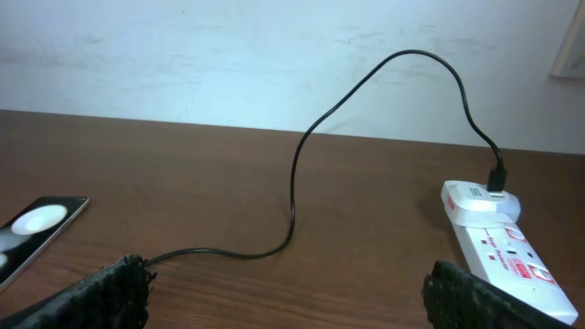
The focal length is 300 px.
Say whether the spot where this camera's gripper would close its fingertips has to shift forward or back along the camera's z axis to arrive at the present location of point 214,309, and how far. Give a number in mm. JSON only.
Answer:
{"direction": "forward", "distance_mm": 176}

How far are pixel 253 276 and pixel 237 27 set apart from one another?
462 mm

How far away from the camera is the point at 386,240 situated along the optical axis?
34.9 centimetres

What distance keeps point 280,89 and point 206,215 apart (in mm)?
322

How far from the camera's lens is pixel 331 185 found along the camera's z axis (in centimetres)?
45.5

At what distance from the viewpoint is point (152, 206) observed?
0.405 m

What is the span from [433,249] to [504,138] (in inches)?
14.74

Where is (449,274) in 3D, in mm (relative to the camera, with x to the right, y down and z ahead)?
(45, 32, 83)

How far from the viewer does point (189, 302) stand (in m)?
0.276

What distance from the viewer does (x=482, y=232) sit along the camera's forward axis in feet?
1.066

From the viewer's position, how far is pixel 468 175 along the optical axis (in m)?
0.482

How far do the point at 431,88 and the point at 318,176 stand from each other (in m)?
0.285

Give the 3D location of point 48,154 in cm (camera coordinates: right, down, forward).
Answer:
(-44.2, -1.6, 53.8)

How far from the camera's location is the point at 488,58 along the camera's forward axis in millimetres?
514

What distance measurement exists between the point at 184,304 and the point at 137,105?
1.794 feet

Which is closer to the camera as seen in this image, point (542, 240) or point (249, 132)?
point (542, 240)

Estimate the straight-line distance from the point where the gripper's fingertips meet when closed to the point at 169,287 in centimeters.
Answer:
24.5

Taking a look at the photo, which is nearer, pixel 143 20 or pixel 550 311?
pixel 550 311

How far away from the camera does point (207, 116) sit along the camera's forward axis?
66.2cm

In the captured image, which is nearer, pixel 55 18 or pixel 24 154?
pixel 24 154

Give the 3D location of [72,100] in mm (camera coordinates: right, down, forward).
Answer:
(-521, -150, 704)

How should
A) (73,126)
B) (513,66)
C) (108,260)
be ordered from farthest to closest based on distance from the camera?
(73,126) > (513,66) > (108,260)

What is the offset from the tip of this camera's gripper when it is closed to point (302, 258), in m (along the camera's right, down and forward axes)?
(0.014, 0.069, 0.231)

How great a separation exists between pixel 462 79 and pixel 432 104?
0.215 feet

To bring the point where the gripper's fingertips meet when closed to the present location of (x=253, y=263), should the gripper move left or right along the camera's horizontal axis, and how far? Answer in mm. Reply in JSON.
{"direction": "left", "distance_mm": 39}

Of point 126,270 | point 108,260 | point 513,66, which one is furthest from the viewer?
point 513,66

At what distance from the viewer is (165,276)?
0.991 ft
